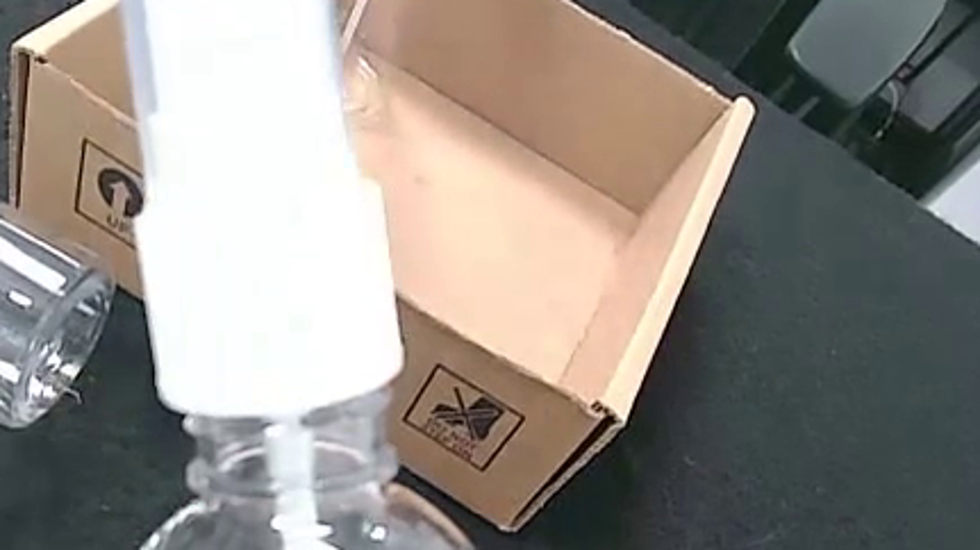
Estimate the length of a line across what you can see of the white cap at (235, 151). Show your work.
Physical size ~ 2.2 cm
Edges: (146, 163), (346, 137)
Apparent size = sqrt((346 - 146)**2 + (163 - 137)**2) = 202 px
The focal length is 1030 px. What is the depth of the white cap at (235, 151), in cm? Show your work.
Distance = focal length * physical size / apparent size = 1030 * 2.2 / 202 = 11.2 cm
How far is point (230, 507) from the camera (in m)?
0.119
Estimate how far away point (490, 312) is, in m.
0.299
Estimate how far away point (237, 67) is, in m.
0.105
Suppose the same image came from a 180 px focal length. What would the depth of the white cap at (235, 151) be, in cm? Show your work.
Distance = focal length * physical size / apparent size = 180 * 2.2 / 202 = 2.0 cm
